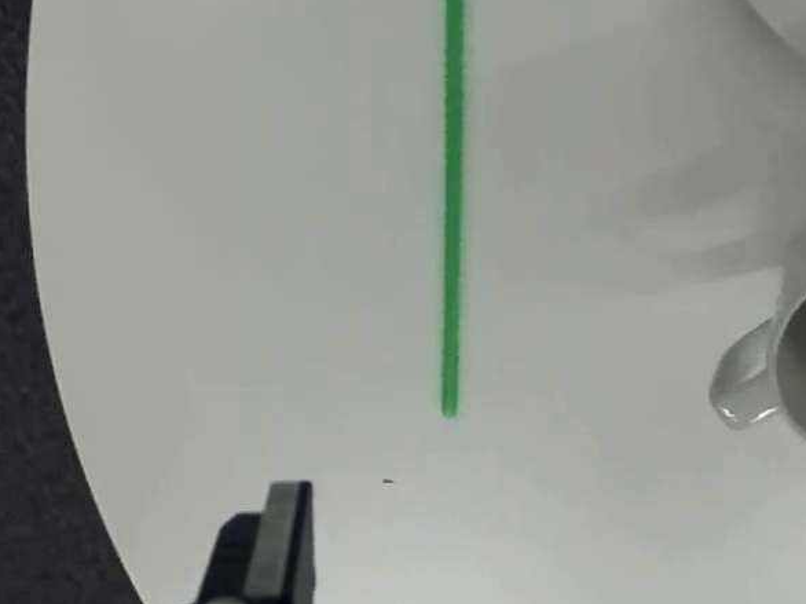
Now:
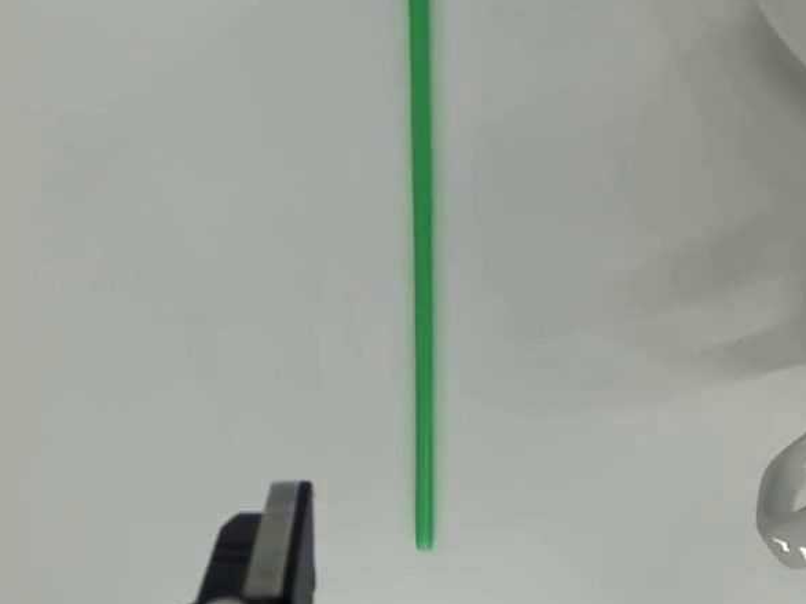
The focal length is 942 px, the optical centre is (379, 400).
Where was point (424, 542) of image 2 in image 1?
[448, 409]
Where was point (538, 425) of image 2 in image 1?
[542, 317]
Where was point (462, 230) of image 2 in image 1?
[483, 152]
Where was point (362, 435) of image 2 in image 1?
[396, 323]
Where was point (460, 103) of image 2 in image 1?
[483, 45]
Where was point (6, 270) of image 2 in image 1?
[98, 178]
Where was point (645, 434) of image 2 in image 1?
[631, 326]
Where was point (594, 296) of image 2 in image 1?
[591, 210]
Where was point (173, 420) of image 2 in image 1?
[238, 307]
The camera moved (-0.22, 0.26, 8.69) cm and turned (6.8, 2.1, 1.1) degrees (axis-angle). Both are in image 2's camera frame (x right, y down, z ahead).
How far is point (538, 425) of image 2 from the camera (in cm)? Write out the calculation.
Same point in image 1: (542, 317)
Lens distortion: small
With the camera's turn undone = (542, 317) rotated by (-6.8, -2.1, -1.1) degrees = (506, 426)
Parallax in x = 506 − 538 = -32 px
Pixels from centre = 506 − 379 = 127 px
Depth = (focal length × move right − pixels from centre × move ahead) / parallax = (942 × (-0.22) − 127 × 8.69) / (-32) = (-207.24 − 1103.63) / (-32) = -1310.87 / (-32) = 41.0 cm
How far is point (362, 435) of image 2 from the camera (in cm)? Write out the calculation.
Same point in image 1: (396, 323)
Lens distortion: small
With the camera's turn undone = (396, 323) rotated by (-6.8, -2.1, -1.1) degrees = (361, 435)
Parallax in x = 361 − 362 = -1 px, too small to triangulate
Depth ≈ 42.7 cm
